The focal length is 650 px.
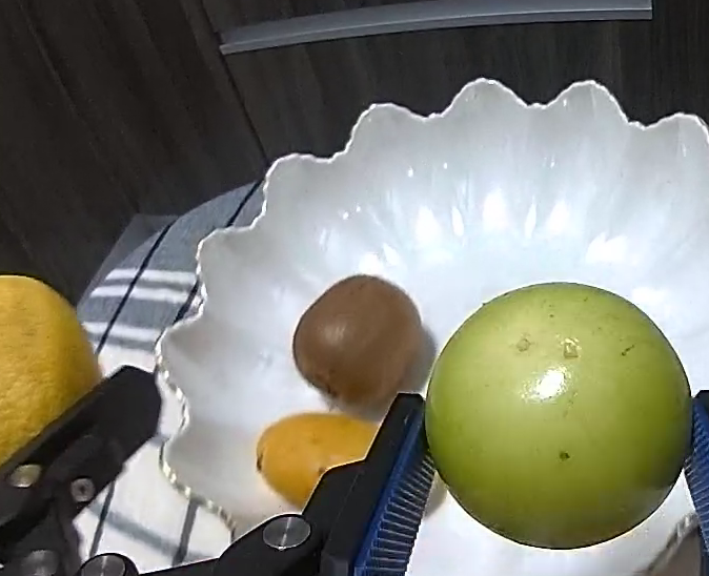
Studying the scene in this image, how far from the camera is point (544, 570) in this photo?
0.22 m

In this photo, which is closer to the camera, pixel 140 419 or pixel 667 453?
pixel 667 453

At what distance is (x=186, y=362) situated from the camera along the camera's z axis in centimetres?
30.3

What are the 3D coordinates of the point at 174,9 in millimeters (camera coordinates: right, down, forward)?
(-284, -383, 859)

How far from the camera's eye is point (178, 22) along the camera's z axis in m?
0.87

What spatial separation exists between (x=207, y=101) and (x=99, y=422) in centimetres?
91.0

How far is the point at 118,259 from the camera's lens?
1254mm

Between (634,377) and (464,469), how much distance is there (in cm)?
2.9

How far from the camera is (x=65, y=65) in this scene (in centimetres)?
102.0

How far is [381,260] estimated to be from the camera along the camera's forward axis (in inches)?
14.53

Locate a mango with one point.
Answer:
[314, 453]

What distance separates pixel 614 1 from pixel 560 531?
0.70 m

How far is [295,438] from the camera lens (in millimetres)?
266

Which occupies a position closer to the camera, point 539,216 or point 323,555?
point 323,555

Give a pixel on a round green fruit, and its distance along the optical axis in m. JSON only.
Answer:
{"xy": [558, 410], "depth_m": 0.088}

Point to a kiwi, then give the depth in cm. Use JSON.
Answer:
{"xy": [357, 334], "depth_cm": 28.7}

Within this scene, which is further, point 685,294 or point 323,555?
point 685,294

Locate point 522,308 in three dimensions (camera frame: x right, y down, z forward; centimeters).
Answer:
(2.6, 0.3, 10.0)

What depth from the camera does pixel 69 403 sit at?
0.451ft

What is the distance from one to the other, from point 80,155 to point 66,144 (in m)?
0.04
